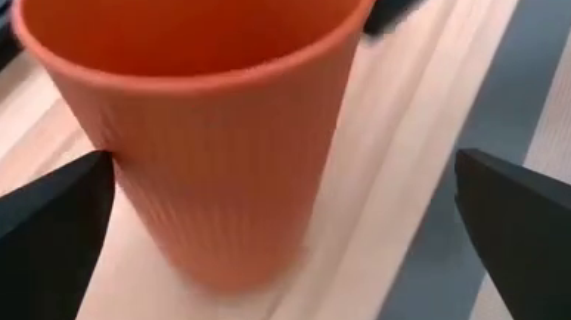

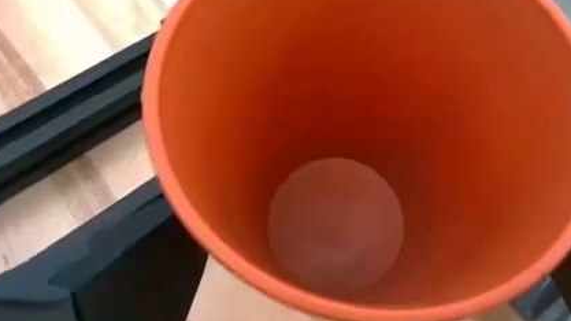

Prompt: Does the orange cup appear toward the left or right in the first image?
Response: Left

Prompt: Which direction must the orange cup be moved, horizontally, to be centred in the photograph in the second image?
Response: Left

